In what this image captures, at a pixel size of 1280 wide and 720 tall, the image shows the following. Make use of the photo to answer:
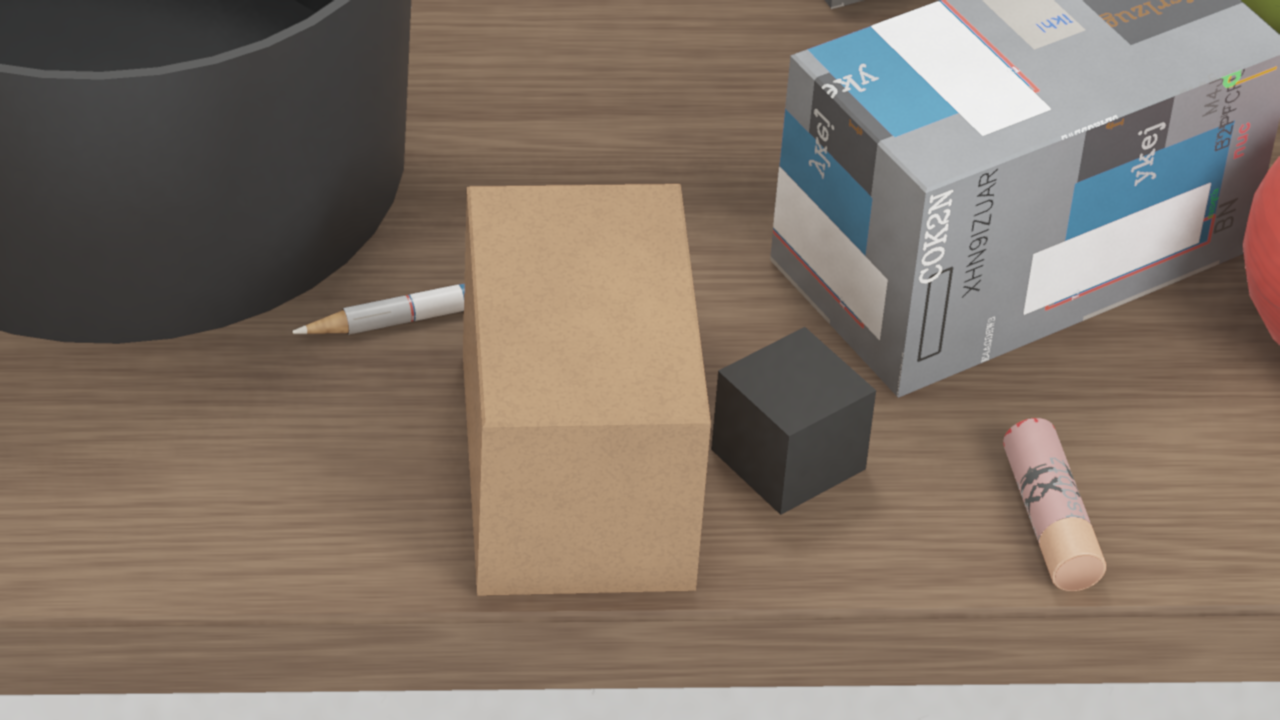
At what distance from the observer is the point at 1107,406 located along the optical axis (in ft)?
3.347

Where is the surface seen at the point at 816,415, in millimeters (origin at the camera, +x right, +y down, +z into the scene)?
(46, 14, 970)

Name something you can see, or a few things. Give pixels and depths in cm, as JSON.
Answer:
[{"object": "cube", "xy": [792, 420], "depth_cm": 96.8}]

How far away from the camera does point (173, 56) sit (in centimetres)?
110.1

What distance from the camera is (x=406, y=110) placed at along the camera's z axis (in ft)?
3.478

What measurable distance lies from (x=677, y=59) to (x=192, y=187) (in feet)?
0.624

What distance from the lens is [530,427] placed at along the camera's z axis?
3.008 ft

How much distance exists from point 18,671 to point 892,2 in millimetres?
353

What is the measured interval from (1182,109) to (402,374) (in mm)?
221

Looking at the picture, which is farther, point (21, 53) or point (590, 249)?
point (21, 53)

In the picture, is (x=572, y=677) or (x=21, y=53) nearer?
(x=572, y=677)

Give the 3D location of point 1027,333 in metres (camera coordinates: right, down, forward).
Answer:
(0.106, -0.007, 1.032)

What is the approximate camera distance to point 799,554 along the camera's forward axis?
975 mm

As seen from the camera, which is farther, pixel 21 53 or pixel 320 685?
pixel 21 53

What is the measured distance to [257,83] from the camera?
97.0 centimetres

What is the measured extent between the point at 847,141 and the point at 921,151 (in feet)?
0.081

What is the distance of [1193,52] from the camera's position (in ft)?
3.320

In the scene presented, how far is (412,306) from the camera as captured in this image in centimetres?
102.5
